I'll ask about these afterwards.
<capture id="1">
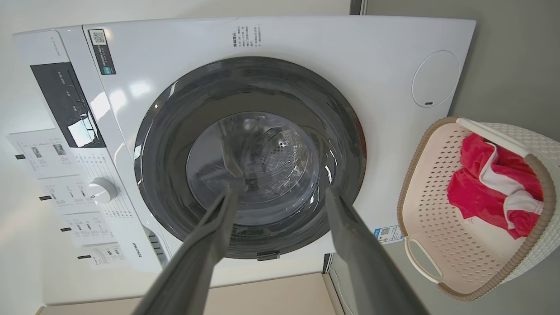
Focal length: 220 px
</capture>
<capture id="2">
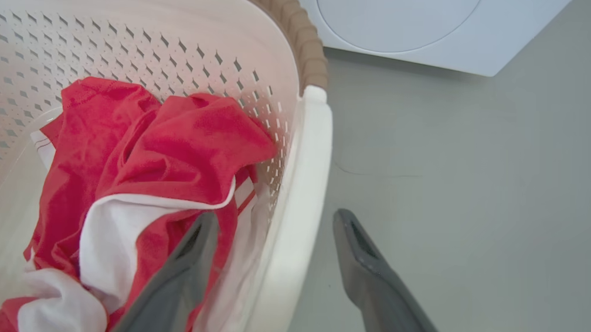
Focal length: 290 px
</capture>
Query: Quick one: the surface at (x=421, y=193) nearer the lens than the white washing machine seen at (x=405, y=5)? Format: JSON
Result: {"value": false}
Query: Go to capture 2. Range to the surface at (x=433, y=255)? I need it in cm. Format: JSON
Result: {"value_cm": 25.2}
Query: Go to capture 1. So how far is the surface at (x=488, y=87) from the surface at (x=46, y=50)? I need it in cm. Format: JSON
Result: {"value_cm": 79.6}
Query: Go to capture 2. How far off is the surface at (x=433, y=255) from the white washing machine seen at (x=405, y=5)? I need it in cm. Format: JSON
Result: {"value_cm": 19.6}
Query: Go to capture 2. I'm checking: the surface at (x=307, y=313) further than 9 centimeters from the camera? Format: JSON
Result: {"value": true}
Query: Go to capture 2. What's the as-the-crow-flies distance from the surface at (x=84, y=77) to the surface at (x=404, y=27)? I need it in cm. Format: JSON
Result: {"value_cm": 21.7}
